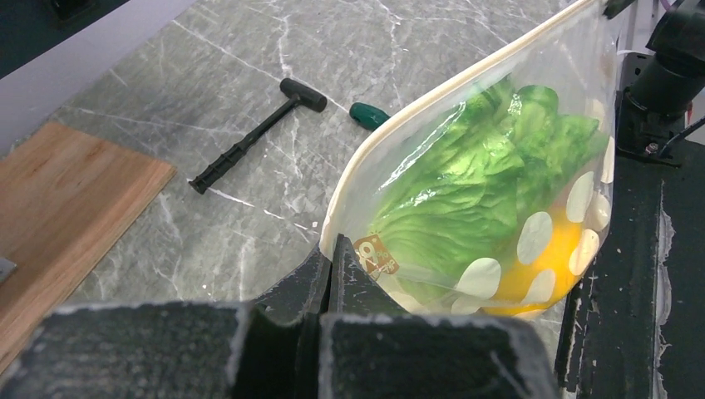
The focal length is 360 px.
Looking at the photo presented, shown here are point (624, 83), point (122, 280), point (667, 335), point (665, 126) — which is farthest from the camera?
point (624, 83)

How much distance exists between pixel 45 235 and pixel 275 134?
0.28 meters

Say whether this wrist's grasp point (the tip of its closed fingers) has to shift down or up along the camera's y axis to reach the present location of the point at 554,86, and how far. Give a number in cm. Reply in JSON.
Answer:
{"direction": "up", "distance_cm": 7.6}

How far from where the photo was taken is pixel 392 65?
0.53 metres

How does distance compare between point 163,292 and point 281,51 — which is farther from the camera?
point 281,51

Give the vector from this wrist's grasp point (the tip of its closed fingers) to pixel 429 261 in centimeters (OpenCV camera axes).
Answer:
(4.2, 1.0, 1.6)

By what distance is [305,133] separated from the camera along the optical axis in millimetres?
467

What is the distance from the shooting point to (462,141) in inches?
6.36

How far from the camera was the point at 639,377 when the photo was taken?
11.39 inches

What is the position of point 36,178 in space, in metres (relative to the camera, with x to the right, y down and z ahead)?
(-0.388, -0.029, 0.436)

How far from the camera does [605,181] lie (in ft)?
0.71

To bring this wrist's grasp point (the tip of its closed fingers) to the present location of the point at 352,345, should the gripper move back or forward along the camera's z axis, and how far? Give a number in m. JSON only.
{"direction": "back", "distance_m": 0.117}

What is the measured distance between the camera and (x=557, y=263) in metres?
0.21

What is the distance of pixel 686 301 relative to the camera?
31.8 cm

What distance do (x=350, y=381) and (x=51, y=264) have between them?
46.5 cm

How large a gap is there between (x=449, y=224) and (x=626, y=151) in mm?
370

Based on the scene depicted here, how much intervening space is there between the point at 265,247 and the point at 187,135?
21.2 centimetres

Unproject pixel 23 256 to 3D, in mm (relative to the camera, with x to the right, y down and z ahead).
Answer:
(-348, 58, 377)

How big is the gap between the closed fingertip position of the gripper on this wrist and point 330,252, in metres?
0.03

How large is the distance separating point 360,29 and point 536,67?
1.568ft

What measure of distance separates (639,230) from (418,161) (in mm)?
337

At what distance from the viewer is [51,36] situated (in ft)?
0.67

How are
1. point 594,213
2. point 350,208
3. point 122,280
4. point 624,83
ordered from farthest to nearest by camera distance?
point 624,83 → point 122,280 → point 594,213 → point 350,208

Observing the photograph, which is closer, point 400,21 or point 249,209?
point 249,209

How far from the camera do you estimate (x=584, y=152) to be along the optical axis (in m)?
0.19

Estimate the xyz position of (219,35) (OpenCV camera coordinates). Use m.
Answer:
(-0.226, -0.284, 0.607)

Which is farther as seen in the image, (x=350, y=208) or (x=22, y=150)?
(x=22, y=150)
